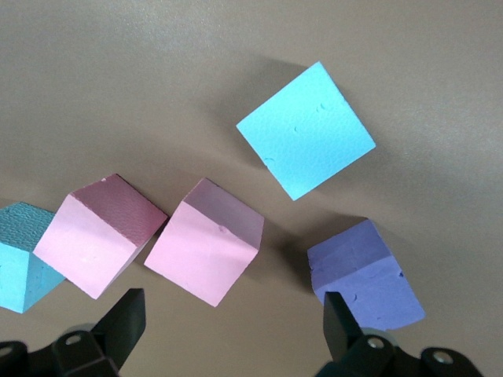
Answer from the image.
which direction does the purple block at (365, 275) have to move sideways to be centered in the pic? left
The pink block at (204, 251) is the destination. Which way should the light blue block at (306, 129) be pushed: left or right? left
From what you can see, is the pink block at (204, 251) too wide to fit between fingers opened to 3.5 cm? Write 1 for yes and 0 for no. 1
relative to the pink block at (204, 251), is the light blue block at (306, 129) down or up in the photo up
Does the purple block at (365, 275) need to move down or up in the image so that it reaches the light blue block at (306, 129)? up
